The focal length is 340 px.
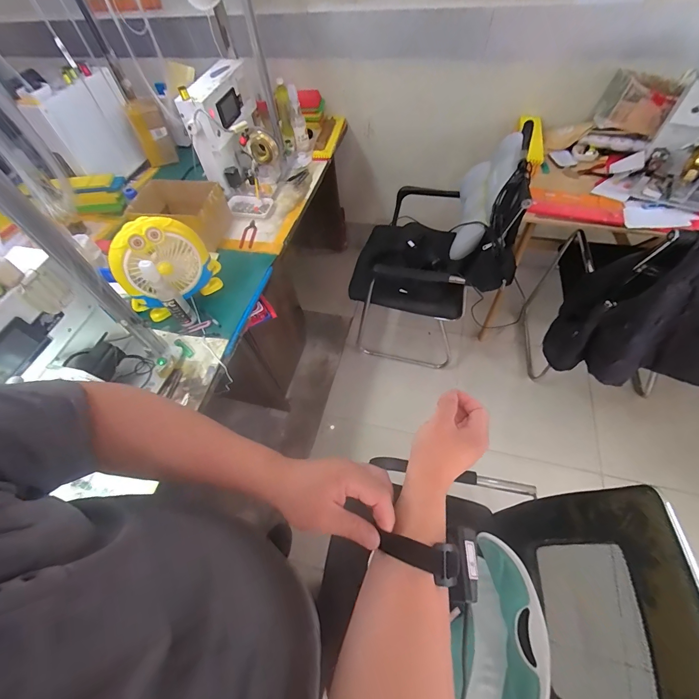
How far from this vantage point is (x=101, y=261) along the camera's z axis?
1.055 meters

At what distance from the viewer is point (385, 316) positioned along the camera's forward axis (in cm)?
178.5

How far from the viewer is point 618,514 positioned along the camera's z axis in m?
0.562

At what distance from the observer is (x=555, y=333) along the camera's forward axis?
1.228 metres

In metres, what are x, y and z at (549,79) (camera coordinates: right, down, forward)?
(0.818, -1.105, 1.389)

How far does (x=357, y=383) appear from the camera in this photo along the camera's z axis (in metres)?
1.681

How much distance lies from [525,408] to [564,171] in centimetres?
95.8

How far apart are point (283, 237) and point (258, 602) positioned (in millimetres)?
1094

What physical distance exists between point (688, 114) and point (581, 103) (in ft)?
1.510

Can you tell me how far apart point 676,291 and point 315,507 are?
3.586ft

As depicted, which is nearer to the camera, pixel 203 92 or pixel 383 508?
pixel 383 508

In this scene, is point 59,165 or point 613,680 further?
point 59,165

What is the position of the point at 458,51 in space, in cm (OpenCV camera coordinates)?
(43.2, -118.2, 134.3)

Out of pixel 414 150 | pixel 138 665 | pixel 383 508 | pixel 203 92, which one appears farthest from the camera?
pixel 414 150

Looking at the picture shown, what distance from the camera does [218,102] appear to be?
1.109 metres

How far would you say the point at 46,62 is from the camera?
1538 millimetres

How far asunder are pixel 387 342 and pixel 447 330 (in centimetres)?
31.9

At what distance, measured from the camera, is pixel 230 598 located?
28.1 centimetres

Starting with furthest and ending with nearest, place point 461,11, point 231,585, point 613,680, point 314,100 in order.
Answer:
1. point 314,100
2. point 461,11
3. point 613,680
4. point 231,585

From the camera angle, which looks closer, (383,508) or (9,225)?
(383,508)

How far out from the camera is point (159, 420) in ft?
1.177

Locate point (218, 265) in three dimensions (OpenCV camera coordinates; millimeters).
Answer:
(-405, -259, 1050)

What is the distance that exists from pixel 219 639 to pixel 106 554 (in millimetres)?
108
